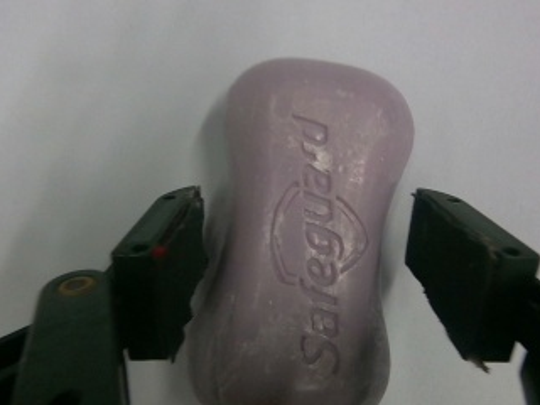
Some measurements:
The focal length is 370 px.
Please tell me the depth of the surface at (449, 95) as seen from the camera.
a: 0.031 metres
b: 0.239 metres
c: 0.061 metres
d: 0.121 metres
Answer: d
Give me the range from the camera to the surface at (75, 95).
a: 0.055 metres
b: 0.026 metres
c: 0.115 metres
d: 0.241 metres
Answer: c
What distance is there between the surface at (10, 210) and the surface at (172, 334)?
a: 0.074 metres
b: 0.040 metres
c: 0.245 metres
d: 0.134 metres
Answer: a
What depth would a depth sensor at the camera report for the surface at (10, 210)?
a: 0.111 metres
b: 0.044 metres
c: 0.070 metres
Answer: a
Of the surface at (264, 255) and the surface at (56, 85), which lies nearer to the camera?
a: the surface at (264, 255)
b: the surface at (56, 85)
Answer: a
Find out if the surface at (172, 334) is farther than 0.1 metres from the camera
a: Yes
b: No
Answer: b
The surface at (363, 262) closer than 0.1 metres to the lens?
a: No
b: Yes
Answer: b
